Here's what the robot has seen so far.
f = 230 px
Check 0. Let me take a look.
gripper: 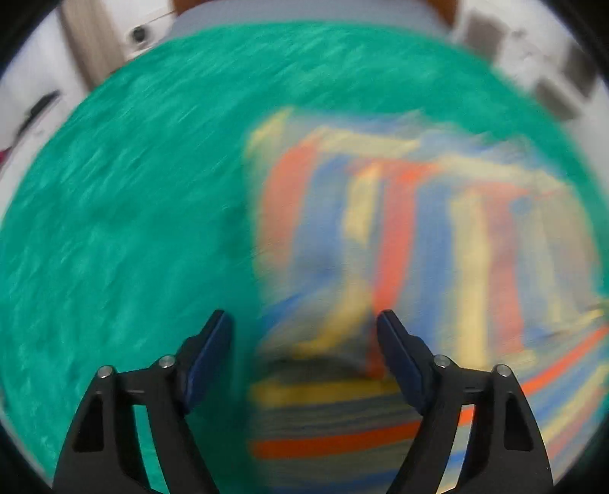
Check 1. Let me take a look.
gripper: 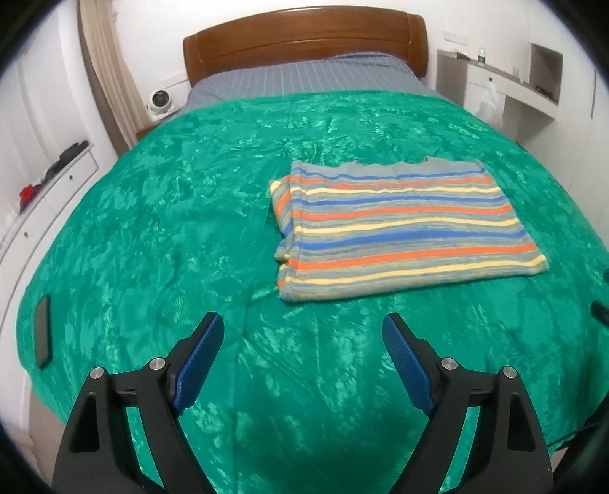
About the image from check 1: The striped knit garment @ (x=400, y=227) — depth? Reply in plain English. Somewhere near 27.1 cm.
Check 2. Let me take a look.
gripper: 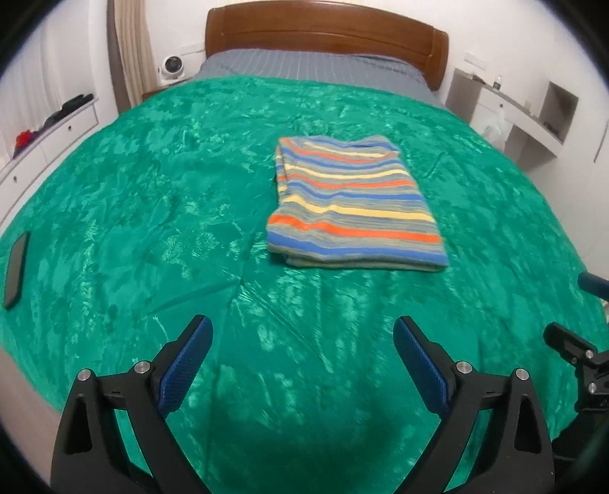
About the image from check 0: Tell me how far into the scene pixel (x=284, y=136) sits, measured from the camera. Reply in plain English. I'd say 17.1 cm.
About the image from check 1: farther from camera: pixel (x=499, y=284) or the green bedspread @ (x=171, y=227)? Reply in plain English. The green bedspread @ (x=171, y=227), by depth.
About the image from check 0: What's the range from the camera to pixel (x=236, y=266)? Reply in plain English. 12.6 cm from the camera.
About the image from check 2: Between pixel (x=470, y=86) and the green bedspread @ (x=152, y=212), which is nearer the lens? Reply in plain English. The green bedspread @ (x=152, y=212), it seems.
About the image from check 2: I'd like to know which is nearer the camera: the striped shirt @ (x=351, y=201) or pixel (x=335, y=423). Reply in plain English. pixel (x=335, y=423)
